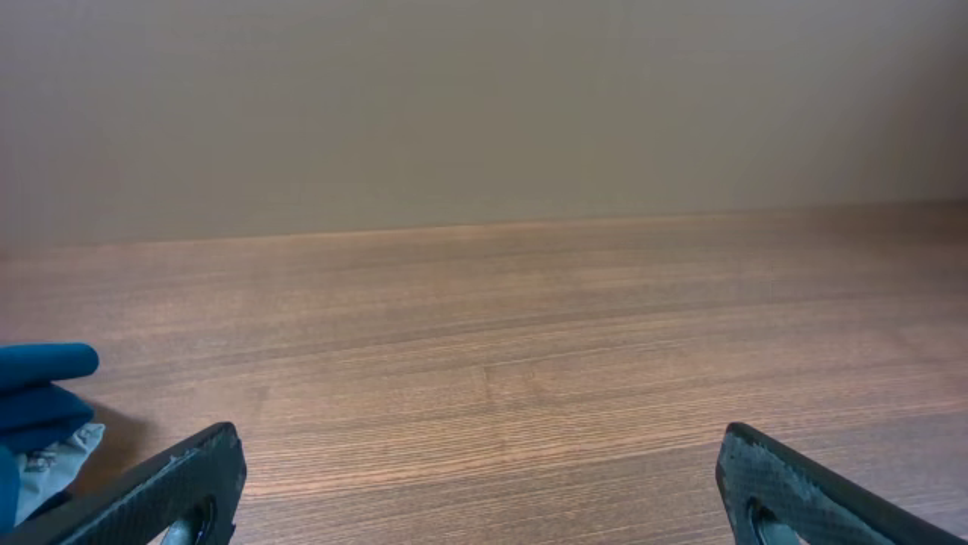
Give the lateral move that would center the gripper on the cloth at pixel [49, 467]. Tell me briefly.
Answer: 24.3cm left or so.
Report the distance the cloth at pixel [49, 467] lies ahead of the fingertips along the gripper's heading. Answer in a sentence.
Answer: I'd say 12.5cm.
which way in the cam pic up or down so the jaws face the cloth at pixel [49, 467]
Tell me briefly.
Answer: Down.
